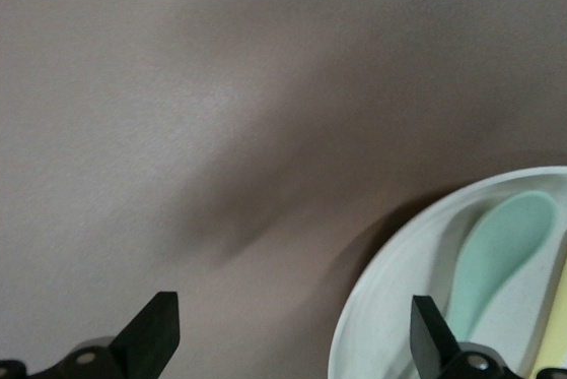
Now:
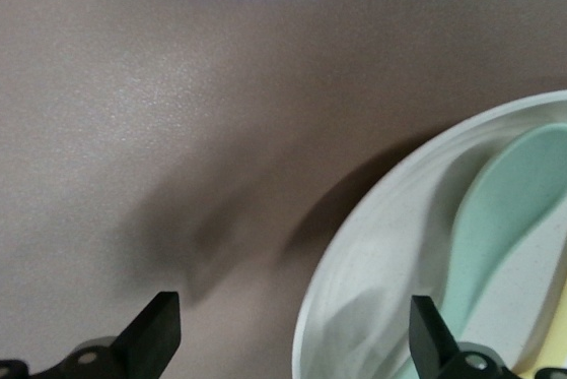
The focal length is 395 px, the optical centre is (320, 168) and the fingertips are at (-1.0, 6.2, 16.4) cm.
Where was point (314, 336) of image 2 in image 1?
[345, 352]
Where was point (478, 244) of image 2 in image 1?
[475, 280]
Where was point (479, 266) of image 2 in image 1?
[476, 298]
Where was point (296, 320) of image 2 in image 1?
[332, 336]
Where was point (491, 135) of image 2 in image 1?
[484, 196]
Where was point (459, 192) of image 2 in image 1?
[460, 239]
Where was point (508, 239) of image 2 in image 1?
[500, 277]
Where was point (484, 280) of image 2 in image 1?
[480, 310]
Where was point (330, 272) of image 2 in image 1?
[358, 300]
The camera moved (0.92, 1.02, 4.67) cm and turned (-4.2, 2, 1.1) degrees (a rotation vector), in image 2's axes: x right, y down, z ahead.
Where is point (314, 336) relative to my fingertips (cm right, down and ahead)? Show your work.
In image 1: (345, 352)
Lens distortion: small, but the parallax is too slight for a reliable depth
Estimated depth ≈ 16.0 cm
Right of the camera = (x − centre x) × depth ÷ focal length = (314 − 320) × 16.0 ÷ 395 = -0.2 cm
Down from the camera = (y − centre y) × depth ÷ focal length = (336 − 168) × 16.0 ÷ 395 = 6.8 cm
From the fingertips = (right, down, depth) − fingertips = (-0.2, 6.8, 16.0) − (-1.0, 6.2, 16.4) = (0.8, 0.6, -0.4) cm
Between the fingers? yes
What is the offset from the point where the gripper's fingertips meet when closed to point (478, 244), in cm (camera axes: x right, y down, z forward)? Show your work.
In image 1: (475, 280)
Lens distortion: small
Without the rotation = (475, 280) rotated by (4.2, -2, -1.1) degrees = (459, 245)
Parallax in x = 459 − 478 = -19 px
Pixels from centre = 459 − 320 = 139 px
Depth = (focal length × move right − pixels from centre × move ahead) ÷ parallax = (395 × 0.92 − 139 × 4.67) ÷ (-19) = (363.4 − 649.13) ÷ (-19) = -285.73 ÷ (-19) = 15.0 cm
Right of the camera = (x − centre x) × depth ÷ focal length = (478 − 320) × 15.0 ÷ 395 = 6.0 cm
Down from the camera = (y − centre y) × depth ÷ focal length = (244 − 168) × 15.0 ÷ 395 = 2.9 cm
From the fingertips = (right, down, depth) − fingertips = (6.0, 2.9, 15.0) − (-1.0, 6.2, 16.4) = (7.0, -3.3, -1.4) cm
Between the fingers? no
